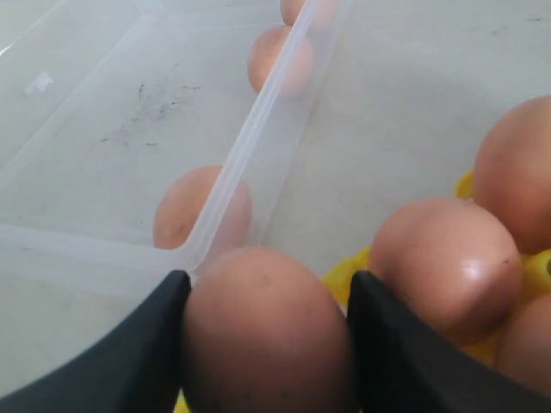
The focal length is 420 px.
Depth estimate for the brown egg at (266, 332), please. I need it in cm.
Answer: Maybe 8.6 cm.
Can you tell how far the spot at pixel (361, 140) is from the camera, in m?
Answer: Approximately 0.249 m.
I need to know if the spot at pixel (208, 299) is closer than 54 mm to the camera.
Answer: no
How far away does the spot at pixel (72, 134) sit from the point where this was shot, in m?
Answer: About 0.339 m from the camera.
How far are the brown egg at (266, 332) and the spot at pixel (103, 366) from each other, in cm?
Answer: Looks like 3.1 cm.
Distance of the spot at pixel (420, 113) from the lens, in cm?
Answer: Approximately 25.2 cm.
